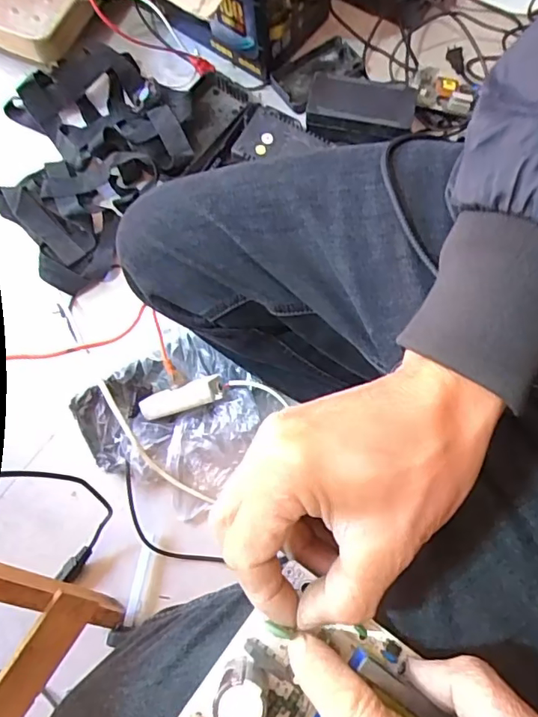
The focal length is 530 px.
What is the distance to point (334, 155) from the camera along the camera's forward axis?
1.405ft

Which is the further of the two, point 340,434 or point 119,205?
point 119,205

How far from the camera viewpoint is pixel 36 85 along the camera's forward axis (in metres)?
0.887

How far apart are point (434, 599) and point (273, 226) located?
296mm

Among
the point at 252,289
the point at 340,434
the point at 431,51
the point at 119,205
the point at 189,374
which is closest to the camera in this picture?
the point at 340,434

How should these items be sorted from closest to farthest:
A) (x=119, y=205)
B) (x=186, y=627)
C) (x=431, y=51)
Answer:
(x=186, y=627) → (x=119, y=205) → (x=431, y=51)

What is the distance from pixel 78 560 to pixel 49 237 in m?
0.465

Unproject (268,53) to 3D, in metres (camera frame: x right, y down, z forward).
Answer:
(0.001, -0.484, 0.878)

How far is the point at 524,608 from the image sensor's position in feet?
0.834

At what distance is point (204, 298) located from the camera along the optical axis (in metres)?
0.460

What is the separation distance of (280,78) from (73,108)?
1.112ft

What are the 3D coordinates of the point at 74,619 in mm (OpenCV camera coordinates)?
(-224, 302, 608)

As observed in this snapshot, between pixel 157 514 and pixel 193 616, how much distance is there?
1.472 feet

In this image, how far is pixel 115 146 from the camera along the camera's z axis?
85.9 centimetres

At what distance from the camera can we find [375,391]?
23.0 centimetres

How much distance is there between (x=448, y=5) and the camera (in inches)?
38.57

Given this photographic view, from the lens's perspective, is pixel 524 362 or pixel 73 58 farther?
pixel 73 58

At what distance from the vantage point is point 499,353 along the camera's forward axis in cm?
21.3

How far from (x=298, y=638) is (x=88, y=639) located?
567 mm

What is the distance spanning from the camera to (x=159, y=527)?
2.359 ft

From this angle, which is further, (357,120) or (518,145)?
(357,120)

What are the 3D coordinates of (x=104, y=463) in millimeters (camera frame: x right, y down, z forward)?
(-218, 142, 714)

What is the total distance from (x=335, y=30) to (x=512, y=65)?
81.5 cm
